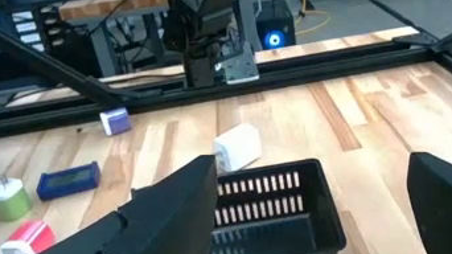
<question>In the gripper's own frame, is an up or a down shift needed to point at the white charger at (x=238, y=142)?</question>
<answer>down</answer>
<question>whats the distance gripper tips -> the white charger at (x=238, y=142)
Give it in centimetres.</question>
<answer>approximately 36.9 cm</answer>
